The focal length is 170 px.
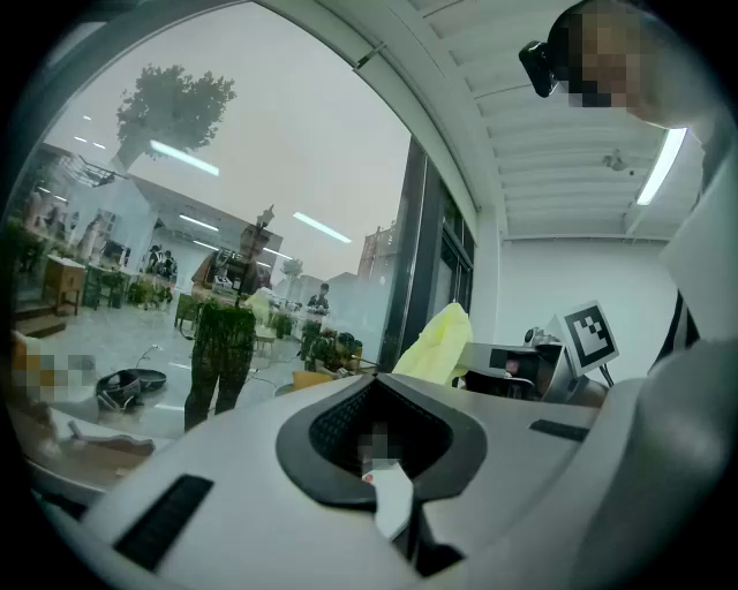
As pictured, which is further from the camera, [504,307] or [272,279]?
[504,307]

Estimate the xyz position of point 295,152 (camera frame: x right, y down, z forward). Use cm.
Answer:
(-34.3, -63.7, 63.8)

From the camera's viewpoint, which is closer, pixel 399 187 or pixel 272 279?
pixel 272 279

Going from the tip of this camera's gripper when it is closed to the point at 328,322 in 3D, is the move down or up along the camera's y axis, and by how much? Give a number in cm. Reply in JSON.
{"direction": "down", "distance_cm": 9.4}

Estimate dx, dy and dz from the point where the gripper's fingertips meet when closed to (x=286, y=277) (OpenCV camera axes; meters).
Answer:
(-0.361, -0.112, 0.578)

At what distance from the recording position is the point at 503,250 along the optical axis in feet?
7.236

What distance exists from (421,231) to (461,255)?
564 millimetres

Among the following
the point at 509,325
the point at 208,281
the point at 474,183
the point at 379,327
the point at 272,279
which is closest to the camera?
the point at 208,281

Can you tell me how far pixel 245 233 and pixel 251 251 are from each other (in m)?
0.076

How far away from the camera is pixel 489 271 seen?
1479 mm

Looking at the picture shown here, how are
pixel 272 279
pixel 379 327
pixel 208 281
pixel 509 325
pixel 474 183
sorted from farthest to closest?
1. pixel 509 325
2. pixel 474 183
3. pixel 379 327
4. pixel 272 279
5. pixel 208 281

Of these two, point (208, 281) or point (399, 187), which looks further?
point (399, 187)

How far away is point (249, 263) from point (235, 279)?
0.080 metres

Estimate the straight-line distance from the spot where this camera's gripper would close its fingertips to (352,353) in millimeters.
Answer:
766

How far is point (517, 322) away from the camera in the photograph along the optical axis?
1.907m

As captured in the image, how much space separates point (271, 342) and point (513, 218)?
9.460ft

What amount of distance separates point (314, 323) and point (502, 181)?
219.7cm

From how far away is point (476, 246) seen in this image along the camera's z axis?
1.567 meters

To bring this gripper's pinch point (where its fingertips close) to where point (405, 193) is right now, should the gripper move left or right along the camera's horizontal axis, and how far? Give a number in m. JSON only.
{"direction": "right", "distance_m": 0.238}

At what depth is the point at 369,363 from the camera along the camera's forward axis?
0.908 meters

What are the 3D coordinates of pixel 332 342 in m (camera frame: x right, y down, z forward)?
(-0.174, 0.238, 0.769)

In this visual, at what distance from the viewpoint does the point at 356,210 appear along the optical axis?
897mm

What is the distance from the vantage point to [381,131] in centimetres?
96.1

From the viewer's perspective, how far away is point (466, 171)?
1.222 metres

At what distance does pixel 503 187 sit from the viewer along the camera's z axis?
4.771 ft

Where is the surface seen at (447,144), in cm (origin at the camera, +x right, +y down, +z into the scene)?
(58.4, -110.9, 101.8)

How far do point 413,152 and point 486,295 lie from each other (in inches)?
55.12
